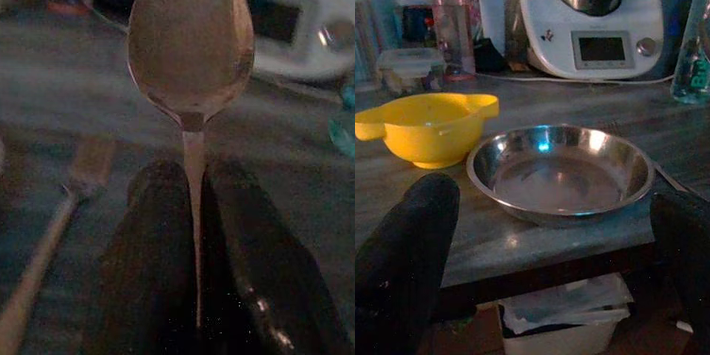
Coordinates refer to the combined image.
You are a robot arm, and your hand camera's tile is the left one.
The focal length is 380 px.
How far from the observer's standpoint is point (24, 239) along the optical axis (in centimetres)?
17.1

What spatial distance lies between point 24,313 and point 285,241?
0.116m

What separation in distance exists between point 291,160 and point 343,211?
0.054 metres

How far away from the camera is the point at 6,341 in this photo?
13.4 centimetres

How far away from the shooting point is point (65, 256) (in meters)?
0.169

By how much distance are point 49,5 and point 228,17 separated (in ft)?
1.455

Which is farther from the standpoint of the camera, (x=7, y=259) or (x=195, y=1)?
(x=7, y=259)

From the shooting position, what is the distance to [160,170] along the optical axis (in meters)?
0.089

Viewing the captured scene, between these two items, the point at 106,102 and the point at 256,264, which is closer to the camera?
the point at 256,264

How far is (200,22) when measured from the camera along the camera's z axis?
4.48 inches

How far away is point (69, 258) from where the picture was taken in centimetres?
16.8

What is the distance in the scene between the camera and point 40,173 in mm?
209

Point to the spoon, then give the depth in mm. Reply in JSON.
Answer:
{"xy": [190, 31], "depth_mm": 114}

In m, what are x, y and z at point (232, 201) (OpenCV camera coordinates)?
(0.010, 0.004, 0.072)

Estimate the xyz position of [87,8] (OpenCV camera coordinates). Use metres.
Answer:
(-0.122, -0.230, 0.497)

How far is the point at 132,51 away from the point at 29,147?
0.134 metres

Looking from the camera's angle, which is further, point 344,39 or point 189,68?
point 344,39

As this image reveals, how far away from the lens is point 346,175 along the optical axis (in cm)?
27.2
